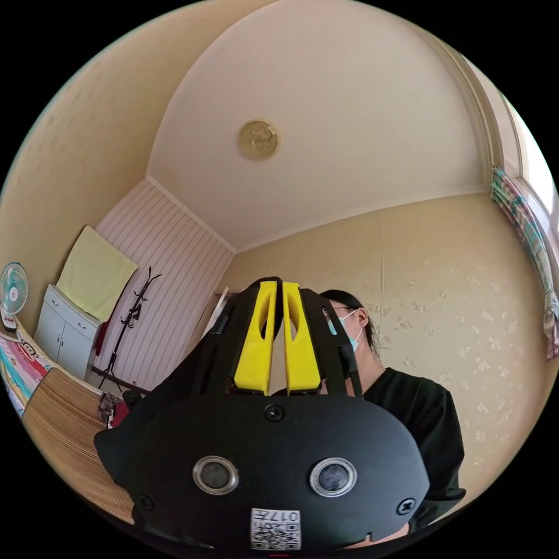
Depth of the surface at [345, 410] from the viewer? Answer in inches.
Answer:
1.8 inches.
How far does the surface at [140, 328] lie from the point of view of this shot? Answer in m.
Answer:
1.738 metres.
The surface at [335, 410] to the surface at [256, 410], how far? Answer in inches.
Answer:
1.1 inches.
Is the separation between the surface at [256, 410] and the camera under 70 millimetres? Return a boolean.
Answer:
True
